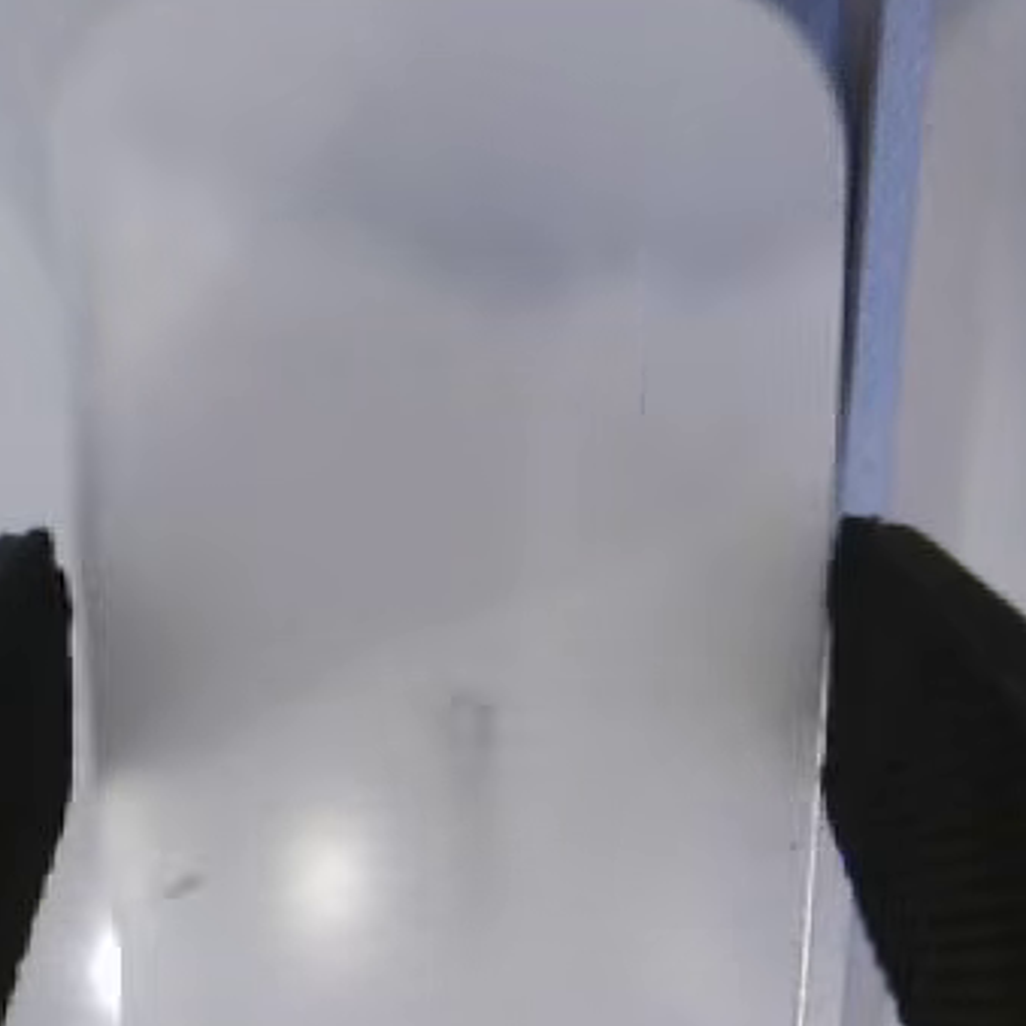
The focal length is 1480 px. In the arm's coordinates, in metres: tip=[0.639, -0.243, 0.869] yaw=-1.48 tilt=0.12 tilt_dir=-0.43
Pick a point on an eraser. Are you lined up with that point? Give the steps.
Eraser: pixel (452, 310)
Spot straight below the gripper: (441, 609)
Error right in the image ~ 0.001 m
Error up in the image ~ 0.025 m
Image right, in the arm's axes = (cos(yaw), sin(yaw)) = (cos(-1.48), sin(-1.48)) = (0.091, -0.996)
Image up, in the arm's axes = (-sin(yaw), cos(yaw)) = (0.996, 0.091)
Move = error right * image right + error up * image up = 0.001 * (0.091, -0.996) + 0.025 * (0.996, 0.091) = (0.025, 0.001) m
Target = tip + move = (0.639, -0.243) + (0.025, 0.001) = (0.664, -0.242) m
Length of the move = sqrt(0.025**2 + 0.001**2) = 0.025 m
Lined up (within 0.02 m)? 0.025 >= 0.02, so no
